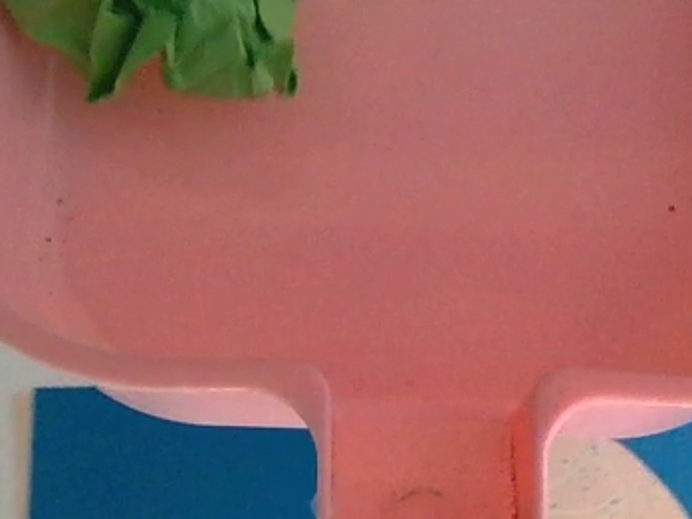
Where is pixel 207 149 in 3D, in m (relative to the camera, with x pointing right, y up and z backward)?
(-0.025, 0.019, -0.145)

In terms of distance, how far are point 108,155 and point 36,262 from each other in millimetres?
24

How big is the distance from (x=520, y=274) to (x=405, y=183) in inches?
1.05

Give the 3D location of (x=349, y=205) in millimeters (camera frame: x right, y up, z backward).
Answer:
(1, 10, -142)

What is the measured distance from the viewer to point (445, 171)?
14.4cm

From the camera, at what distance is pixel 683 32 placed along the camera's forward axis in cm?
15.3

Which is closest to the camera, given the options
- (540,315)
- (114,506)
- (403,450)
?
(403,450)

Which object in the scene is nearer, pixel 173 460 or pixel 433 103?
pixel 433 103

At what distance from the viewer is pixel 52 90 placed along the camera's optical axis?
147 mm

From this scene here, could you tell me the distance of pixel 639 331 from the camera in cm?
13.0

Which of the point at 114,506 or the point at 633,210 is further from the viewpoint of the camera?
the point at 114,506

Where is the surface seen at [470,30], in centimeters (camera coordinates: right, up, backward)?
(2.5, 4.5, -15.5)

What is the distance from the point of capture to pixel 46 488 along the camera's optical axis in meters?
0.635

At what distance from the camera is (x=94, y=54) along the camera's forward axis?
143mm

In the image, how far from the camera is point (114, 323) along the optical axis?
13.4cm

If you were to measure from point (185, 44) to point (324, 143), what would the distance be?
3.0 centimetres

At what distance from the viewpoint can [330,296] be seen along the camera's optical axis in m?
0.136

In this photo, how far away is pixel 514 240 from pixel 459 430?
0.059m

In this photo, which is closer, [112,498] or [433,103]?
[433,103]

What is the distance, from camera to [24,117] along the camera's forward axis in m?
0.136

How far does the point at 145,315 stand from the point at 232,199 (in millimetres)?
26

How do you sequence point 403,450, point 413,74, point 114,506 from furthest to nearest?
1. point 114,506
2. point 413,74
3. point 403,450
